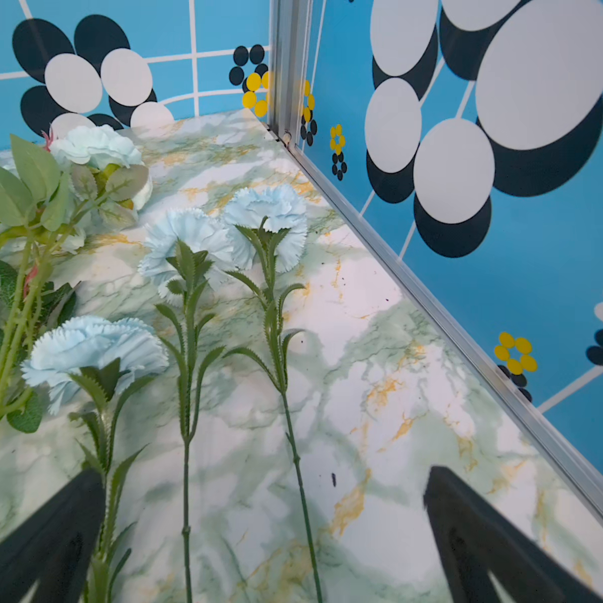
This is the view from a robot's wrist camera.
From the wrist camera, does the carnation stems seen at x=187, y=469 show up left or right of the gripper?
left
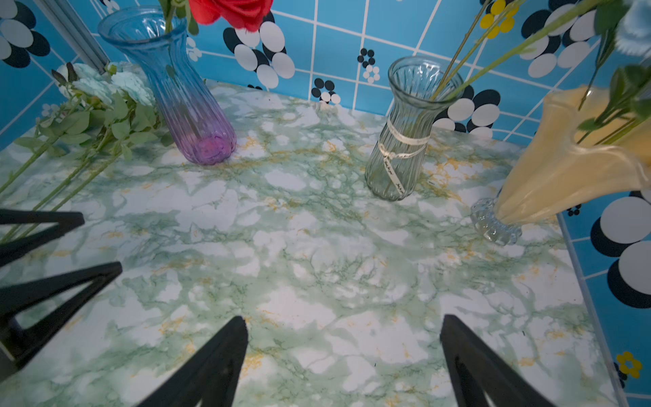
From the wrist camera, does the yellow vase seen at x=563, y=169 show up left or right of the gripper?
right
